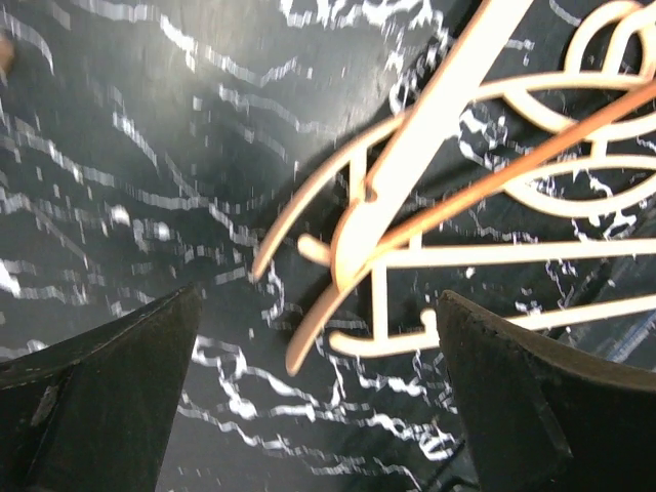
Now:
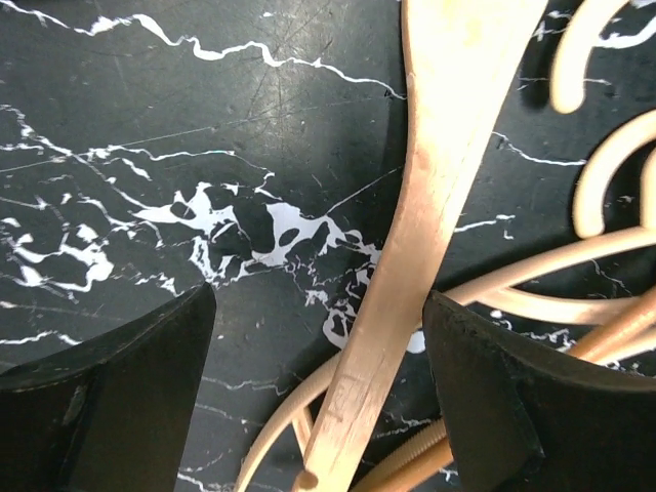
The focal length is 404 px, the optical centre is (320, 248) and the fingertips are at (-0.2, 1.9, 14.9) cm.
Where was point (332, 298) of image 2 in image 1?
[405, 68]
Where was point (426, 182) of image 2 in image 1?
out of view
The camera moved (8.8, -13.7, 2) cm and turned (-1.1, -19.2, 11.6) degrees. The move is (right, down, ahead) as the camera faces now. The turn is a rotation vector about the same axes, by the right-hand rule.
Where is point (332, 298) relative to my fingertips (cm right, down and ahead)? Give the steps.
Match in image 1: (405, 68)
Lens distortion: small
Corrected for the turn = (405, 68) rotated by (1.1, 19.2, -11.6) degrees = (517, 5)
Parallax in y = 5 - 298 = -293 px
Pixels from centre = 5 - 248 = -243 px
Depth = (focal length × move down - pixels from centre × move ahead) / parallax = (404 × (-13.7) - (-243) × 2) / (-293) = (-5534.8 - (-486)) / (-293) = -5048.8 / (-293) = 17.2 cm
Right of the camera = (x - centre x) × depth / focal length = (332 - 320) × 17.2 / 404 = 0.5 cm
Down from the camera = (y - centre y) × depth / focal length = (298 - 248) × 17.2 / 404 = 2.1 cm
From the fingertips = (right, down, depth) - fingertips = (0.5, 2.1, 17.2) - (-0.2, 1.9, 14.9) = (0.7, 0.2, 2.3) cm
If I closed now, would that point be between the fingertips? no
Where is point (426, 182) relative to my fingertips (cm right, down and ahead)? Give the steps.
Match in image 1: out of view, so can't triangulate
Depth by eye ≈ 13.2 cm
Right of the camera = (x - centre x) × depth / focal length = (426 - 320) × 13.2 / 404 = 3.5 cm
Down from the camera = (y - centre y) × depth / focal length = (182 - 248) × 13.2 / 404 = -2.2 cm
From the fingertips = (right, down, depth) - fingertips = (3.5, -2.2, 13.2) - (-0.2, 1.9, 14.9) = (3.7, -4.1, -1.7) cm
If I closed now, would that point be between the fingertips? no
